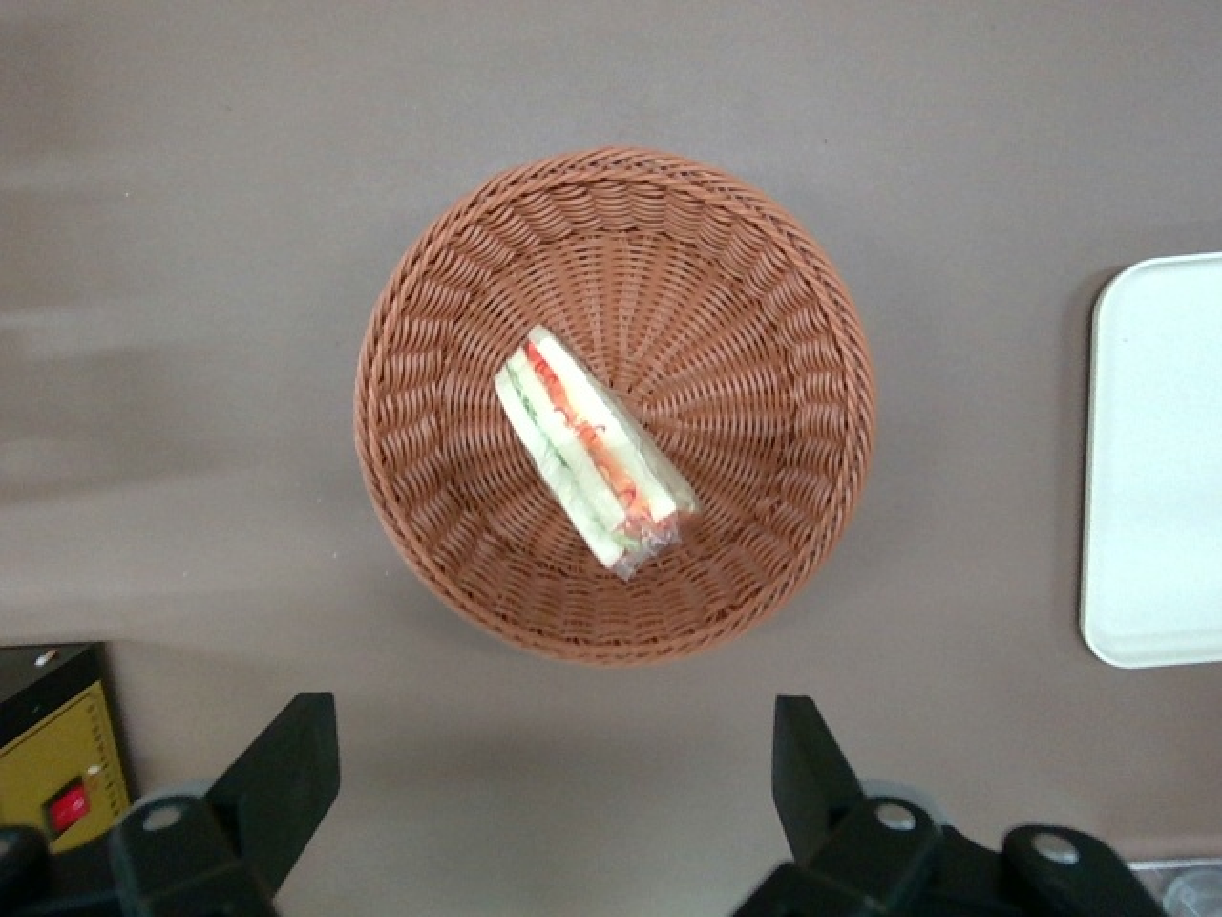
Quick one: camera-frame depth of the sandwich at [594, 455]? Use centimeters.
37.4 centimeters.
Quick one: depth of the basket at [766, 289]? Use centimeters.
42.7 centimeters.
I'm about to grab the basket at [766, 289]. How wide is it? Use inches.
11.4 inches.
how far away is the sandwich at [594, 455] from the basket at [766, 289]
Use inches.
5.8 inches.
